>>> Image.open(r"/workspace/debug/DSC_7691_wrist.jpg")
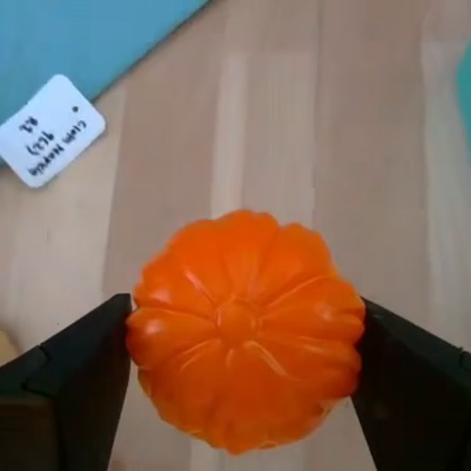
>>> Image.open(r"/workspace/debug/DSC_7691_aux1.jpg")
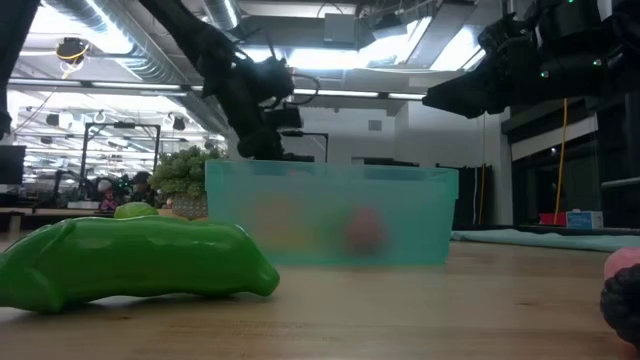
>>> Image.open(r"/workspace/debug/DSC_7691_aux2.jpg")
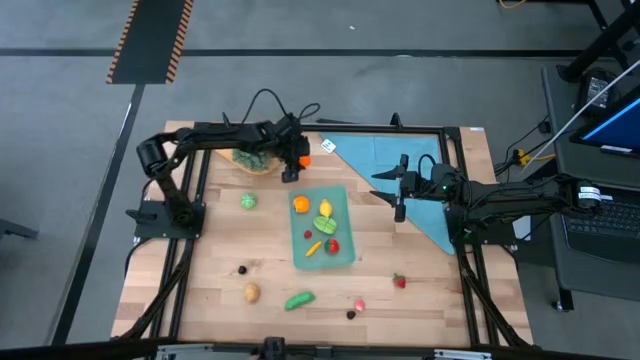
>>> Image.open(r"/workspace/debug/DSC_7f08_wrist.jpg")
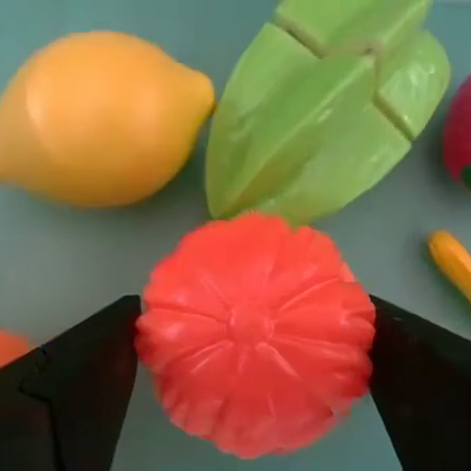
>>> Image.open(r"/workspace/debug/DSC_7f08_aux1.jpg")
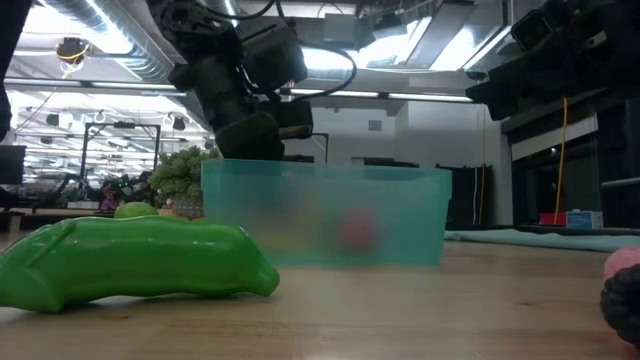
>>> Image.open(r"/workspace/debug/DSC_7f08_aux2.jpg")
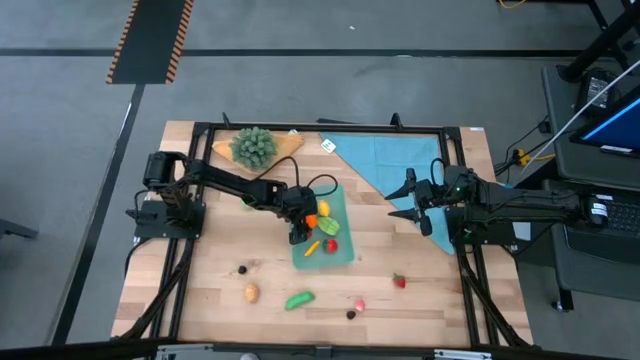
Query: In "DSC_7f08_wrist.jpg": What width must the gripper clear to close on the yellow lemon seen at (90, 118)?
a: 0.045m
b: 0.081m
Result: a
